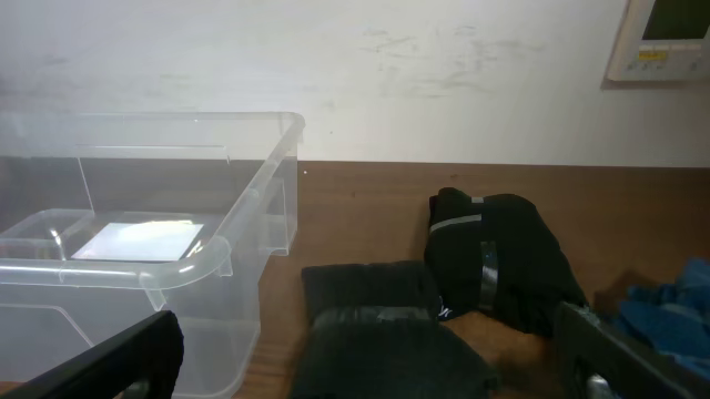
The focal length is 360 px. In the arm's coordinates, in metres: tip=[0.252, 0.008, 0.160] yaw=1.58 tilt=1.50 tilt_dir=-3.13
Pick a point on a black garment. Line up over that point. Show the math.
Black garment: at (534, 283)
Going straight down, the gripper lands: below the image
Gap right in the image ≈ 0.146 m
Gap up in the image ≈ 0.159 m
Image right, in the arm's axes = (cos(yaw), sin(yaw)) = (cos(1.58), sin(1.58)) = (-0.009, 1.000)
Image up, in the arm's axes = (-sin(yaw), cos(yaw)) = (-1.000, -0.009)
Move = gap right × image right + gap up × image up = 0.146 × (-0.009, 1.000) + 0.159 × (-1.000, -0.009) = (-0.160, 0.145) m
New position = tip + move = (0.252, 0.008) + (-0.160, 0.145) = (0.092, 0.153) m
Distance to move = √((-0.160)² + 0.145²) = 0.216 m
Lined up before the move (within 0.02 m)? 0.216 ≥ 0.02, so no
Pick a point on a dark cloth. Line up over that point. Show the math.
Dark cloth: at (395, 284)
Going straight down, the gripper lands: below the image
Gap right in the image ≈ 0.035 m
Gap up in the image ≈ 0.170 m
Image right, in the arm's axes = (cos(yaw), sin(yaw)) = (cos(1.58), sin(1.58)) = (-0.009, 1.000)
Image up, in the arm's axes = (-sin(yaw), cos(yaw)) = (-1.000, -0.009)
Move = gap right × image right + gap up × image up = 0.035 × (-0.009, 1.000) + 0.170 × (-1.000, -0.009) = (-0.170, 0.033) m
New position = tip + move = (0.252, 0.008) + (-0.170, 0.033) = (0.082, 0.041) m
Distance to move = √((-0.170)² + 0.033²) = 0.173 m
Lined up before the move (within 0.02 m)? 0.173 ≥ 0.02, so no
